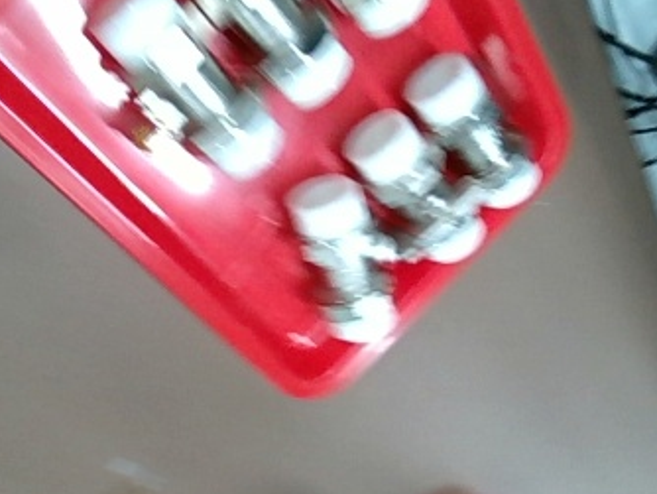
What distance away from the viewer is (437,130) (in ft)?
1.58

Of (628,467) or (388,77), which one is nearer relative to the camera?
(388,77)

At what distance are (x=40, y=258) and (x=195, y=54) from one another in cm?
14.6

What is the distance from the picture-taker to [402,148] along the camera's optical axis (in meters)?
0.47

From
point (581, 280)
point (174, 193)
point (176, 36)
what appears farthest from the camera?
point (581, 280)

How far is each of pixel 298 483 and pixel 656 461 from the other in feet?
1.46

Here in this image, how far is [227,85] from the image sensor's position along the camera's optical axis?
1.291 ft

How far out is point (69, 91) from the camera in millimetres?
395

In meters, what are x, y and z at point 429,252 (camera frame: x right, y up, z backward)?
(0.065, -0.005, -0.512)

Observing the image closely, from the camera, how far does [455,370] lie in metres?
0.62

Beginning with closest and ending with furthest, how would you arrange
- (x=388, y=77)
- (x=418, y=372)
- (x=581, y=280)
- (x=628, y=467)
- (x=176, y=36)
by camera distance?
1. (x=176, y=36)
2. (x=388, y=77)
3. (x=418, y=372)
4. (x=581, y=280)
5. (x=628, y=467)

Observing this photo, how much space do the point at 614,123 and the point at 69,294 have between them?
16.30 inches

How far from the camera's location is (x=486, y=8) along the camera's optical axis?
471 mm

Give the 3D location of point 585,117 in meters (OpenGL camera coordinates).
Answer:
(0.184, 0.092, -0.583)

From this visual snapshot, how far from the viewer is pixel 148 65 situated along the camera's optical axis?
1.229ft

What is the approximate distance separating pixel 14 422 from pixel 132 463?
0.296ft

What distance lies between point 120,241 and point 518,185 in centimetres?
26.0

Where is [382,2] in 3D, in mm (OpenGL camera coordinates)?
(27, 125, -414)

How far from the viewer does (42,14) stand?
14.78 inches

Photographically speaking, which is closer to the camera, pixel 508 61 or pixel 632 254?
pixel 508 61

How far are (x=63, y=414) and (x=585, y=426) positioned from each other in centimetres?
49.8

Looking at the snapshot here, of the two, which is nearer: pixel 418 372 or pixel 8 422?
pixel 8 422

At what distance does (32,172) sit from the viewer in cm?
40.4
